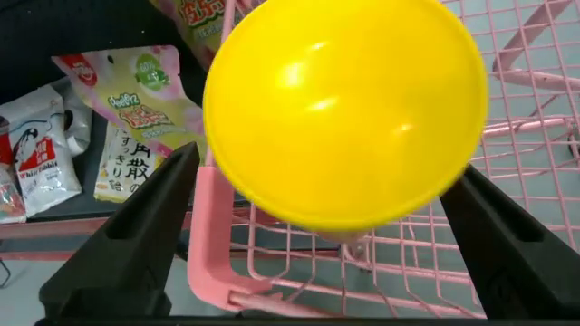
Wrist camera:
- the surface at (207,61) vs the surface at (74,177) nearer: The surface at (207,61)
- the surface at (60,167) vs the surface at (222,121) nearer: The surface at (222,121)
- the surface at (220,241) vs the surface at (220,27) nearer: The surface at (220,241)
